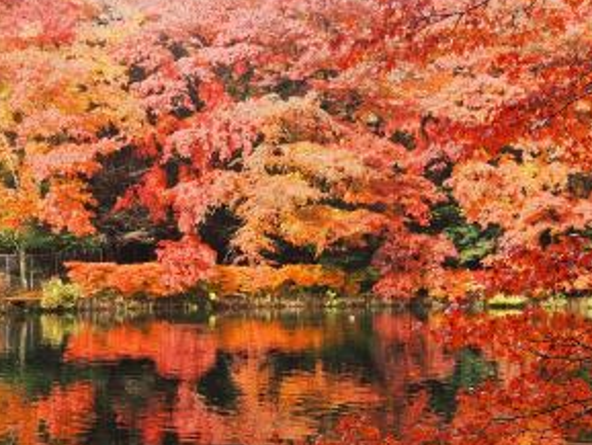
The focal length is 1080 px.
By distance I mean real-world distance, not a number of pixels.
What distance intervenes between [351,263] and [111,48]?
837 cm

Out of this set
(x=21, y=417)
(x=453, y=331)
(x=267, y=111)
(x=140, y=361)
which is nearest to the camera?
(x=453, y=331)

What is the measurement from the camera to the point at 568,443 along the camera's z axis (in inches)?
356

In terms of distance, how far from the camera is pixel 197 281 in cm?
2686

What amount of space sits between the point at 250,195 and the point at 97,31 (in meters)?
5.38

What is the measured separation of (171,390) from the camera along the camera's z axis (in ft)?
43.2

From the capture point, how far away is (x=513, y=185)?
88.3ft

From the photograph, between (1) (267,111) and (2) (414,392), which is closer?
(2) (414,392)

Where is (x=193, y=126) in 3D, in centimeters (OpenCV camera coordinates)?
(-244, -232, 2679)

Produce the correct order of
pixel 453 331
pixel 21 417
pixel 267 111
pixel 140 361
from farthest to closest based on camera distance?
pixel 267 111 → pixel 140 361 → pixel 21 417 → pixel 453 331

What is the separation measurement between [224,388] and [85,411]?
6.85 feet

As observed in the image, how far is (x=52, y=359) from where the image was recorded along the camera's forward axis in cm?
1646

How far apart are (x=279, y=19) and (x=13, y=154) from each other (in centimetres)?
698

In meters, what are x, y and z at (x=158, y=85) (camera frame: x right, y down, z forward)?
(-3.23, -3.26, 26.53)

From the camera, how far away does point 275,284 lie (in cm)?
2754

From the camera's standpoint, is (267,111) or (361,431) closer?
(361,431)

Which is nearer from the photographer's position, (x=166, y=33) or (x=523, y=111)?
(x=523, y=111)

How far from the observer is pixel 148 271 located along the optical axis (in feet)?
86.5

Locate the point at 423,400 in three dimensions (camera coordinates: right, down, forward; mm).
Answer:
(1422, 2003, 12032)

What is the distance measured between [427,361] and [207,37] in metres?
14.0

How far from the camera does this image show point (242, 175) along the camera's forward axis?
2660 centimetres

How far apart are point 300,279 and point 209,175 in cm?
376

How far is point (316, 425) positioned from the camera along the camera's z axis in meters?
10.5
